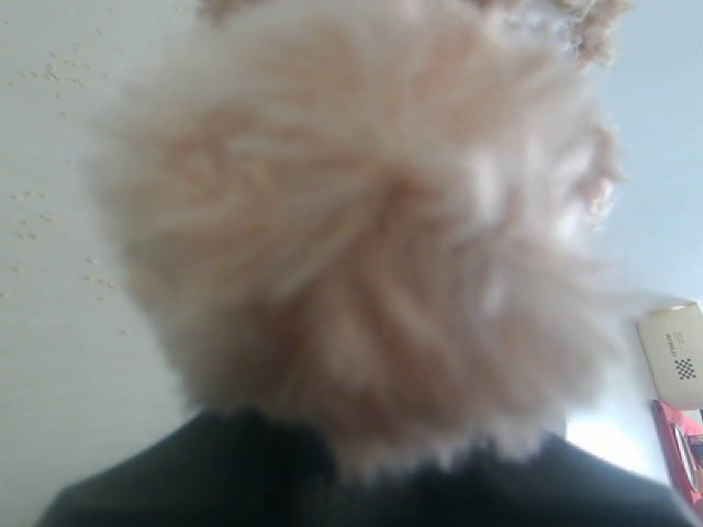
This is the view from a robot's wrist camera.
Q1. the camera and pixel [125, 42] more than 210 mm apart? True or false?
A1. True.

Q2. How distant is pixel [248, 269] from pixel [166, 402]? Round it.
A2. approx 19 cm

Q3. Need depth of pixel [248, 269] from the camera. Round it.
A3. That's 8 cm.

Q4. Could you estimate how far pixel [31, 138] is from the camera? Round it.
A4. I'd estimate 23 cm.

